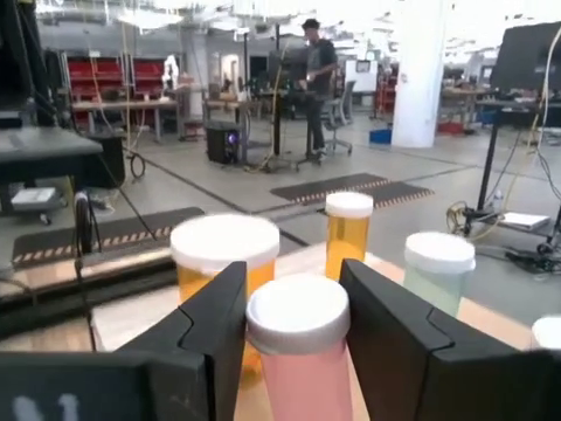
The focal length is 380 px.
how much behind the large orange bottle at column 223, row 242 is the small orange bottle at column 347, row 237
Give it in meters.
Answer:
Roughly 0.08 m.
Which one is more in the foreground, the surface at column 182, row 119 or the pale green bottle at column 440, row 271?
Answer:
The pale green bottle at column 440, row 271.
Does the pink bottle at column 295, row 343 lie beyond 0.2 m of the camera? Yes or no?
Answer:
No.
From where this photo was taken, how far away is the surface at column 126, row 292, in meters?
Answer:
Roughly 0.48 m.
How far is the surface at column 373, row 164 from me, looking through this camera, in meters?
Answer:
Roughly 4.81 m.
